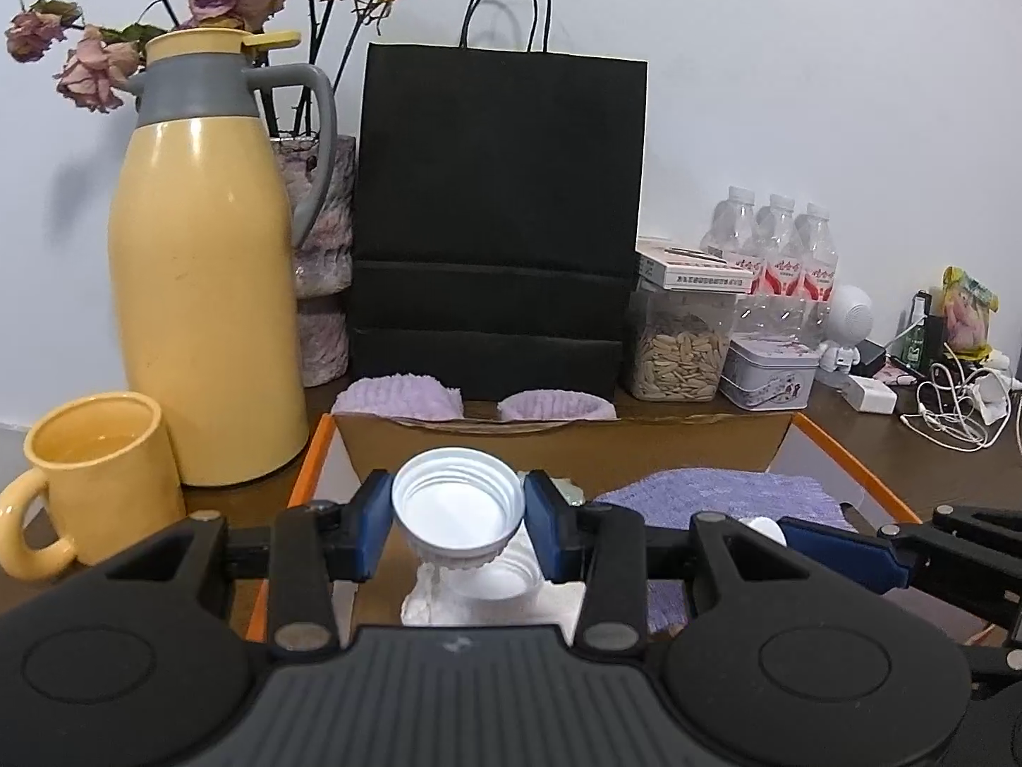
Q1. If a laser dot intended for the yellow mug fell on the white screw cap at [456, 503], would the dot be off to the left or right of where it should be? Return JSON.
A1. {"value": "right"}

Q2. If the seed jar were turned to face toward the white screw cap at [456, 503], which way would it face in the image, left or right? Return JSON.
A2. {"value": "left"}

Q3. If a printed copy of the photo were rotated by 180 degrees twice, where would the seed jar be, right or left? Return JSON.
A3. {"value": "right"}

Q4. If a sensor reports each object's distance from the lens in meters, which reading would be higher, the seed jar or the white screw cap at [456, 503]? Return JSON.
A4. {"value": "the seed jar"}

Q5. Say someone nudges the yellow mug straight toward the middle of the picture. Would it slide right or left? Return JSON.
A5. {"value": "right"}

Q6. Which side of the frame, right or left, holds the yellow thermos? Return JSON.
A6. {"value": "left"}

